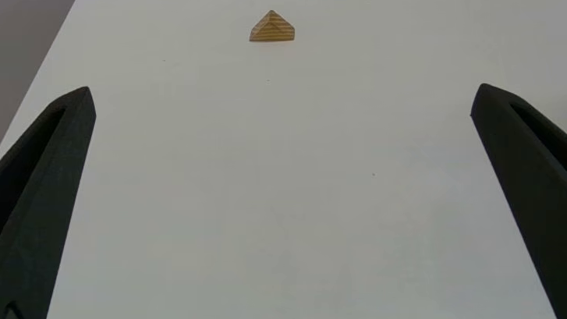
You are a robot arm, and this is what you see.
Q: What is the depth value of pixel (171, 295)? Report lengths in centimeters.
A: 33.0
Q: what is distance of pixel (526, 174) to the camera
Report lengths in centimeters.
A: 10.1
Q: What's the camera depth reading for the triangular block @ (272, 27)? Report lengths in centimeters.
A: 53.2
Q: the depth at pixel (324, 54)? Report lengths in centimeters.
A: 50.8
